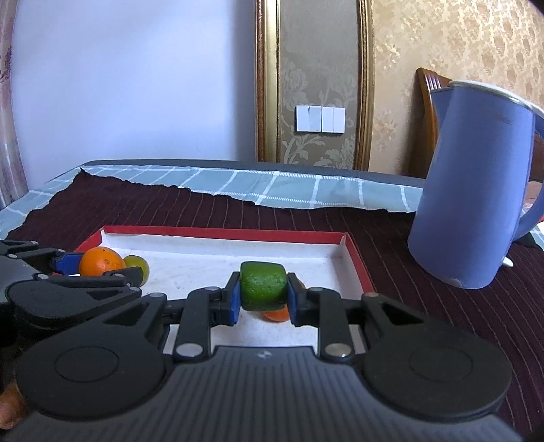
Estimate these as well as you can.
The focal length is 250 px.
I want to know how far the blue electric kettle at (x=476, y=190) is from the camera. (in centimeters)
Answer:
It's 19 cm away.
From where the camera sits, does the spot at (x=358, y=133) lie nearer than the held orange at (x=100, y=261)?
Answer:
no
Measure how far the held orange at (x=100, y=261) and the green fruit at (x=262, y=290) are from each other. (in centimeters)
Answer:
Just about 13 cm.
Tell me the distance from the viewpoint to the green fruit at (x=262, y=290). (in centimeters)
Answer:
Its depth is about 12 cm.
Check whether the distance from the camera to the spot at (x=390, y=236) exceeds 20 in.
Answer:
no
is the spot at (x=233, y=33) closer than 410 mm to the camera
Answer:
no
